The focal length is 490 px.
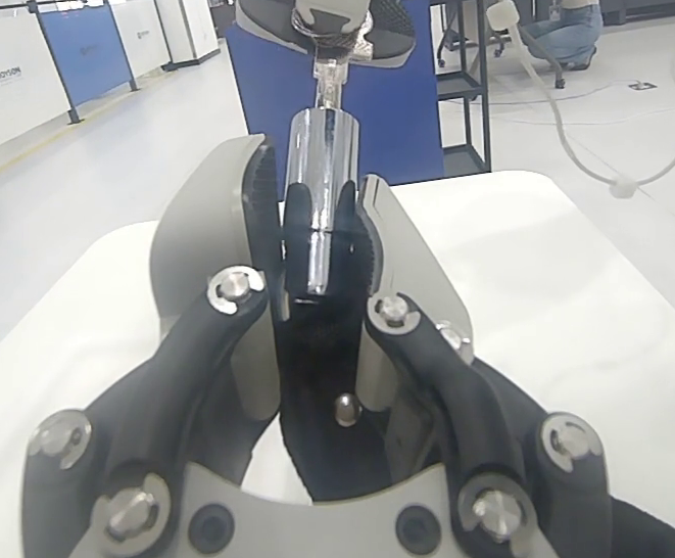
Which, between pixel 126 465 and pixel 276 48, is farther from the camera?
pixel 276 48

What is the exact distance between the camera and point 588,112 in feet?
8.050

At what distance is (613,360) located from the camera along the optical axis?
347 mm

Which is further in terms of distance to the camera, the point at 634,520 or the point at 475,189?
the point at 475,189

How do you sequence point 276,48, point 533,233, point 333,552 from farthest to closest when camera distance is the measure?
point 276,48, point 533,233, point 333,552

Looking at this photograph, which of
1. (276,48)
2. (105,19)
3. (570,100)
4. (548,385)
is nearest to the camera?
(548,385)

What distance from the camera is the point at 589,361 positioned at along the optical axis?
349 mm

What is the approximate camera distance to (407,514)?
0.228 ft

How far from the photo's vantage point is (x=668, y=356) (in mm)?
341

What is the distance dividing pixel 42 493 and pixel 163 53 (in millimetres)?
6453

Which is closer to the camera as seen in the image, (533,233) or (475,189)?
(533,233)

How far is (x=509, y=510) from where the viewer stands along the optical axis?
6.9 cm

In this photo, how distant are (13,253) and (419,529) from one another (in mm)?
2448

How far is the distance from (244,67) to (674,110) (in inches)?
90.16

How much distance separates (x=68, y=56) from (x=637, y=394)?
4.768m

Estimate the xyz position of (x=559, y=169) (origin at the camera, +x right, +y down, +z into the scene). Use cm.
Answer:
(90.7, -44.4, 197.0)

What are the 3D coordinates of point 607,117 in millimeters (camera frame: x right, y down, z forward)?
(1353, -798, 2362)

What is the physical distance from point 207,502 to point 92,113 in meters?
5.004

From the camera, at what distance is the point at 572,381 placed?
1.108ft

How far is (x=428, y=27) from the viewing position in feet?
2.758

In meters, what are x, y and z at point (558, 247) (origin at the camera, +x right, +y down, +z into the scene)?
(0.206, -0.029, 0.462)

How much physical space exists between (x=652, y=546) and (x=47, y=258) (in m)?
2.216

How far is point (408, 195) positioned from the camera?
60.0cm
